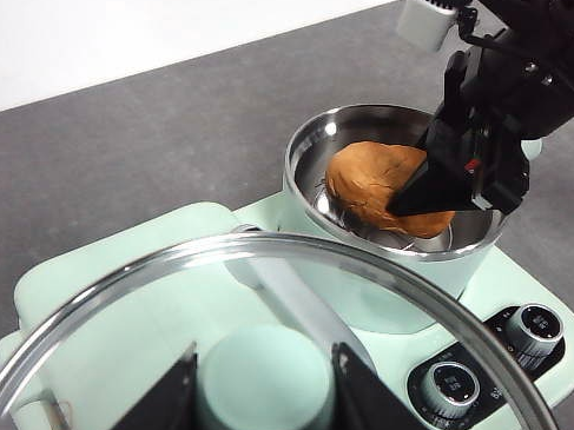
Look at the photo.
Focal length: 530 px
Tell me: the lid @ (233, 366) or the spot at pixel (414, 1), which is nearer the camera?
The lid @ (233, 366), by the look of it.
Guess how far the steamer @ (395, 194) is from the lens. Use centimetres. Round it.
About 37 centimeters from the camera.
Say the depth of the spot at pixel (323, 271). Use centimetres. Round it.
35 centimeters from the camera.
So is the spot at pixel (382, 419) further from the camera than 20 centimeters, would you say?
no
the depth at the spot at pixel (12, 242) (centimetres)? Round it.
48 centimeters or so.
what is distance between the lid @ (233, 366) and the steamer @ (395, 194)
Use centimetres. Round it.
They're about 29 centimeters apart.
Compare the depth of the spot at pixel (318, 304) and the spot at pixel (363, 200). Which is farther?
The spot at pixel (363, 200) is farther.
